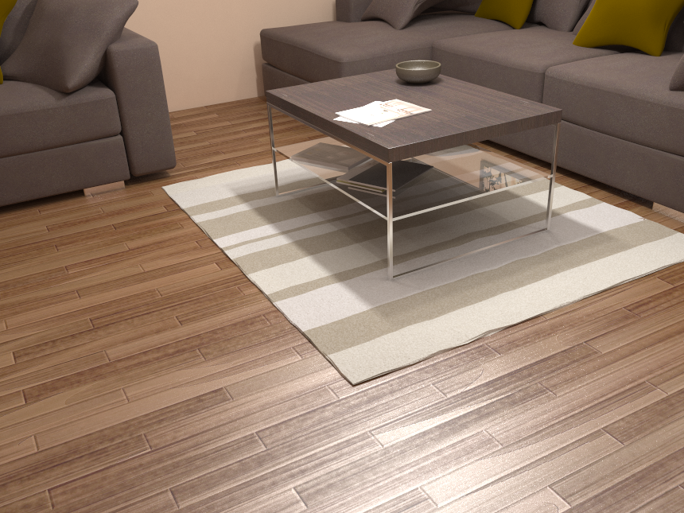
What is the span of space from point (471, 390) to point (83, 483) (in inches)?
45.8

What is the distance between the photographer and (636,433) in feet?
6.56

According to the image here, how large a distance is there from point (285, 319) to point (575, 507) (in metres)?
1.24

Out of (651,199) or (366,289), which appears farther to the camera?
(651,199)

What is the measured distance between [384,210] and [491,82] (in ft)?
5.44

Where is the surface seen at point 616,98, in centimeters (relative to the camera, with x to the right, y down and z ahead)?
(129, -74, 334)

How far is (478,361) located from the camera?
7.66ft

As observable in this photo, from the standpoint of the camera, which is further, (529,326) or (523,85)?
(523,85)

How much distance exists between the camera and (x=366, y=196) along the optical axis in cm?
295

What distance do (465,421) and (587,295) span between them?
895 mm

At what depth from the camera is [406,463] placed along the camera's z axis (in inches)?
75.8

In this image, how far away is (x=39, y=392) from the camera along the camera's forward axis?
7.47 feet

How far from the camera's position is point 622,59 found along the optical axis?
3.71m

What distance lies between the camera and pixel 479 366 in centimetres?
231

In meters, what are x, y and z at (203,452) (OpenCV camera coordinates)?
(-0.40, 0.56, 2.00)

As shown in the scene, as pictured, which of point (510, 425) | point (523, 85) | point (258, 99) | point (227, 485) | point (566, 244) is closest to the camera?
point (227, 485)

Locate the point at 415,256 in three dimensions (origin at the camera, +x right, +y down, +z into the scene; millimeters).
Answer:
(314, 0, 3017)

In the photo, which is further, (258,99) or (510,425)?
(258,99)

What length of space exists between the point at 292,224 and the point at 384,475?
1.69m

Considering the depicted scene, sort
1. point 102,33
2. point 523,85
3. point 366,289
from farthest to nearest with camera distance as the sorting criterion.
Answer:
point 523,85 > point 102,33 > point 366,289

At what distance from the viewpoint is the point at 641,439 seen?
1976mm

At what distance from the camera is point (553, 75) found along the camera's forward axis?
12.0 feet

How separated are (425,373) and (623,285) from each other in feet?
3.19
